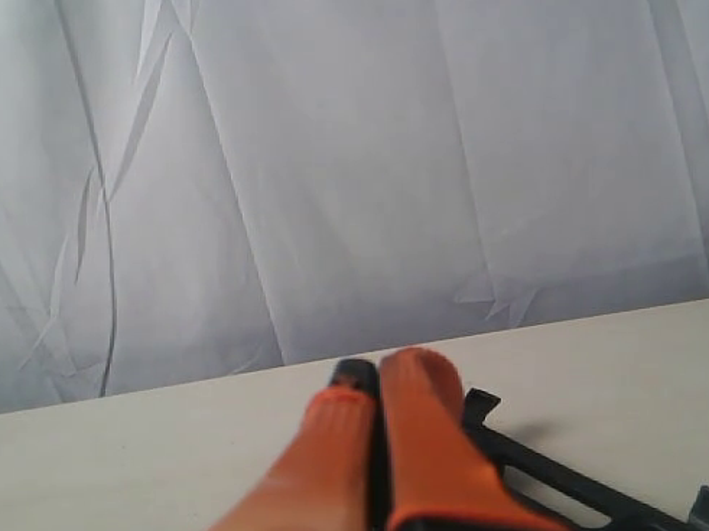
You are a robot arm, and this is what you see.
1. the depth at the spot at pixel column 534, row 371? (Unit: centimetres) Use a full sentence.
In this image, the depth of the spot at pixel column 534, row 371 is roughly 61.3 centimetres.
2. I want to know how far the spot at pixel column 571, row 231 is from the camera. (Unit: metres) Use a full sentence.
In this image, the depth of the spot at pixel column 571, row 231 is roughly 0.744 metres.
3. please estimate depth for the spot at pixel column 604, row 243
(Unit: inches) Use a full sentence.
The camera sees the spot at pixel column 604, row 243 at a depth of 29.2 inches.
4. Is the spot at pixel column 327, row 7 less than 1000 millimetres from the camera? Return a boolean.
True
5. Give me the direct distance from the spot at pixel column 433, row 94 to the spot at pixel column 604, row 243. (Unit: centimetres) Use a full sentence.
The estimated distance from the spot at pixel column 604, row 243 to the spot at pixel column 433, row 94 is 23.8 centimetres.
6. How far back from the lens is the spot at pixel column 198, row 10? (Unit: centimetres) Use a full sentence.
The spot at pixel column 198, row 10 is at a depth of 72.4 centimetres.
